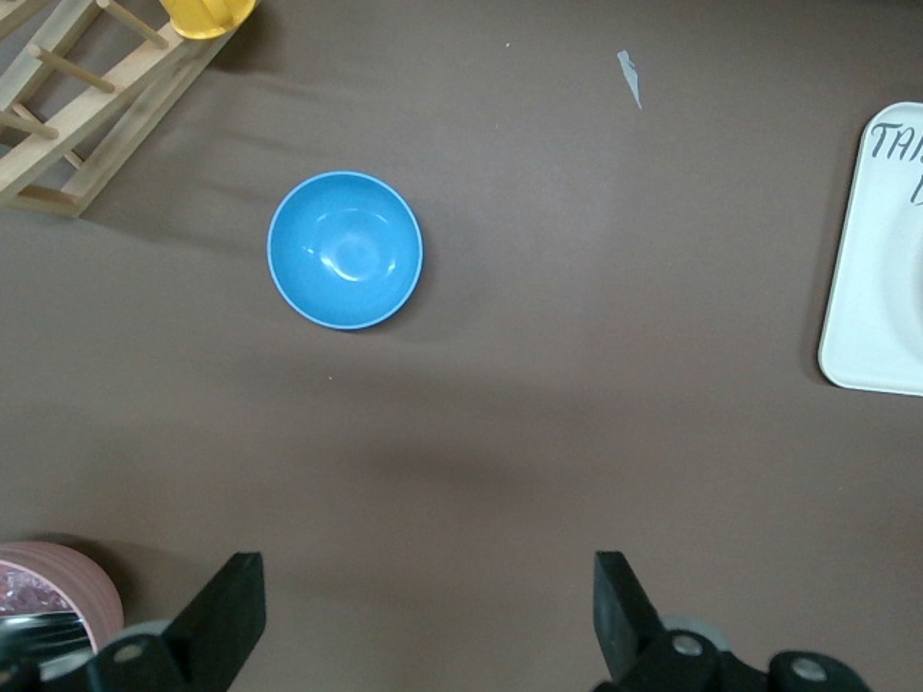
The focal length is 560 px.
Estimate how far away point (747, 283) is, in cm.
53.2
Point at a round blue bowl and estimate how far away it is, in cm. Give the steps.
Pixel: (343, 244)
Endpoints: (344, 172), (344, 329)
Apparent size = 329 − 172 = 157 px
True size ≈ 13.7 cm
Distance from the camera = focal length × true size / apparent size = 560 × 13.7 / 157 = 48.9 cm
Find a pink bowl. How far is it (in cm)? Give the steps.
Pixel: (88, 590)
Endpoints: (24, 542), (119, 629)
Apparent size = √((119 − 24)² + (629 − 542)²) = 129 px
True size ≈ 12.4 cm
Distance from the camera = focal length × true size / apparent size = 560 × 12.4 / 129 = 53.8 cm
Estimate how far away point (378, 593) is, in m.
0.581
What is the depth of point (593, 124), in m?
0.514
